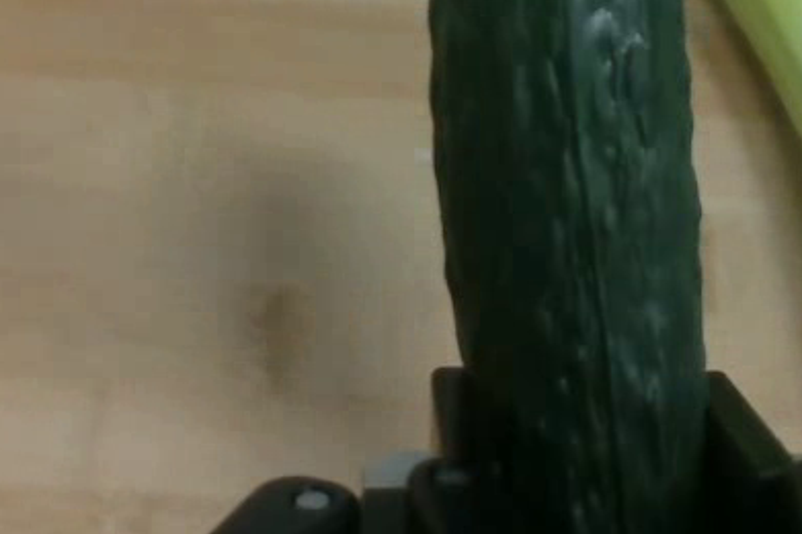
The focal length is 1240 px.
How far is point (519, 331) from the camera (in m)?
0.145
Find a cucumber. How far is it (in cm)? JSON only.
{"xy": [560, 70], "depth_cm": 14.0}
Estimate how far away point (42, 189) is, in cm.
28.1
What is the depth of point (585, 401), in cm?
14.3
